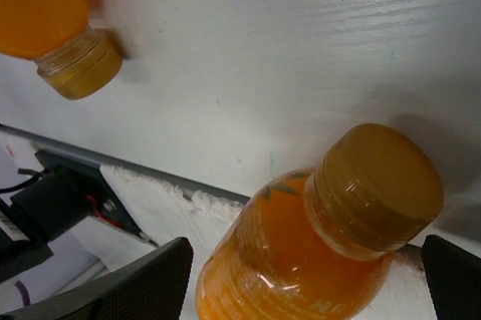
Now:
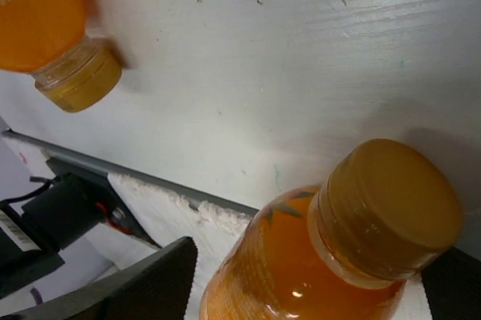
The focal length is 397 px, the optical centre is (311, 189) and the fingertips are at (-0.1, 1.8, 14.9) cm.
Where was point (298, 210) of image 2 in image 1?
[295, 189]
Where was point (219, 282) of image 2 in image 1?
[217, 259]
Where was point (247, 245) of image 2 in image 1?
[246, 222]
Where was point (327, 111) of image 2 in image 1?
[322, 100]
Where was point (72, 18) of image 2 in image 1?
[77, 8]
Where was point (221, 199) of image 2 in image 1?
[215, 188]
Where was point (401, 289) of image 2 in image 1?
[388, 263]
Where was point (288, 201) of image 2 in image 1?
[285, 181]
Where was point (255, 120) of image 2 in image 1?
[253, 109]
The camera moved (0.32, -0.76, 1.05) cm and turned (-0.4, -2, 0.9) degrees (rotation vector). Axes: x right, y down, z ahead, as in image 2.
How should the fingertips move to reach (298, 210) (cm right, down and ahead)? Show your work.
Match in image 1: (295, 189)
Lens distortion: small
Corrected for the turn = (295, 189) rotated by (0.4, 2, -0.9) degrees = (309, 186)
Parallax in y = 186 − 210 = -24 px
Pixels from centre = 186 − 189 = -3 px
Depth = (focal length × move down − pixels from centre × move ahead) / parallax = (397 × (-0.76) − (-3) × 1.05) / (-24) = (-301.72 − (-3.15)) / (-24) = -298.57 / (-24) = 12.4 cm
Right of the camera = (x − centre x) × depth / focal length = (298 − 311) × 12.4 / 397 = -0.4 cm
Down from the camera = (y − centre y) × depth / focal length = (210 − 189) × 12.4 / 397 = 0.7 cm
From the fingertips = (right, down, depth) − fingertips = (-0.4, 0.7, 12.4) − (-0.1, 1.8, 14.9) = (-0.3, -1.1, -2.5) cm
Between the fingers? no
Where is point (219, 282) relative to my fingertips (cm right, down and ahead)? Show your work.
Match in image 1: (217, 259)
Lens distortion: small
Corrected for the turn = (217, 259) rotated by (0.4, 2, -0.9) degrees = (233, 257)
Parallax in y = 257 − 282 = -25 px
Pixels from centre = 257 − 189 = 68 px
Depth = (focal length × move down − pixels from centre × move ahead) / parallax = (397 × (-0.76) − 68 × 1.05) / (-25) = (-301.72 − 71.4) / (-25) = -373.12 / (-25) = 14.9 cm
Right of the camera = (x − centre x) × depth / focal length = (219 − 311) × 14.9 / 397 = -3.5 cm
Down from the camera = (y − centre y) × depth / focal length = (282 − 189) × 14.9 / 397 = 3.5 cm
From the fingertips = (right, down, depth) − fingertips = (-3.5, 3.5, 14.9) − (-0.1, 1.8, 14.9) = (-3.4, 1.7, 0.0) cm
Between the fingers? maybe
